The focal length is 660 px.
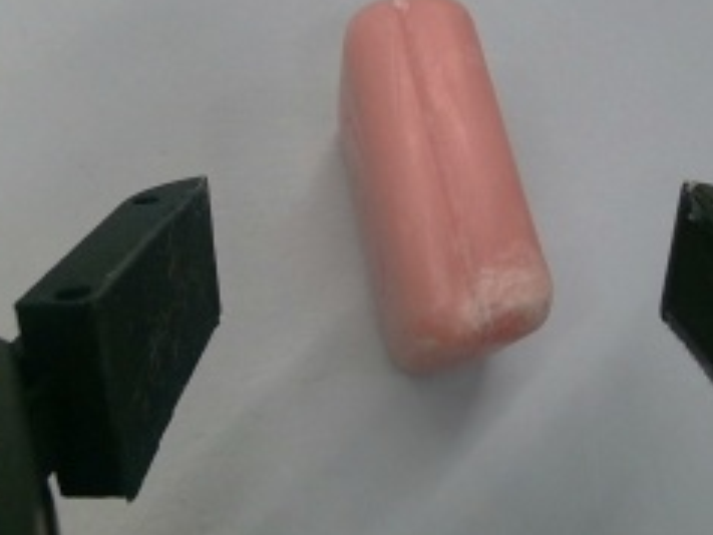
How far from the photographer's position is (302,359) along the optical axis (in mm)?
169

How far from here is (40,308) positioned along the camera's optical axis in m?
0.074

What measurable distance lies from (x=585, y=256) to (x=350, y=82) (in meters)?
0.083

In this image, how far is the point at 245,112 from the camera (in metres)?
0.186

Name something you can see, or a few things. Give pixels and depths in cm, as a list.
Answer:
- pink sausage [446,178]: 12.5 cm

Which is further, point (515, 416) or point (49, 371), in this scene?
point (515, 416)

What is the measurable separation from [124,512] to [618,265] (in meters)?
0.141

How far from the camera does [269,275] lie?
0.174 m

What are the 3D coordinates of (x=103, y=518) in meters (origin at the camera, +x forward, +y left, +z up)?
(0.157, 0.058, -0.058)

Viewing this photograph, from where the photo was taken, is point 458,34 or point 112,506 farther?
point 112,506

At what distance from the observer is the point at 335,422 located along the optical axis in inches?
6.48

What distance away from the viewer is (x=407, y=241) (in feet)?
0.411

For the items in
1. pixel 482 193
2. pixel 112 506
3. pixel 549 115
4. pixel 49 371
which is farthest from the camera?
pixel 549 115

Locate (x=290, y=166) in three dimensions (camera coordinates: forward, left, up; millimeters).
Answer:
(183, 18, 28)

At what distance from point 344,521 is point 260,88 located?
119mm

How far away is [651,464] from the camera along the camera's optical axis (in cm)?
16.4

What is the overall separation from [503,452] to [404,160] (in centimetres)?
8.1

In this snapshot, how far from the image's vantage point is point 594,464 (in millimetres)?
163
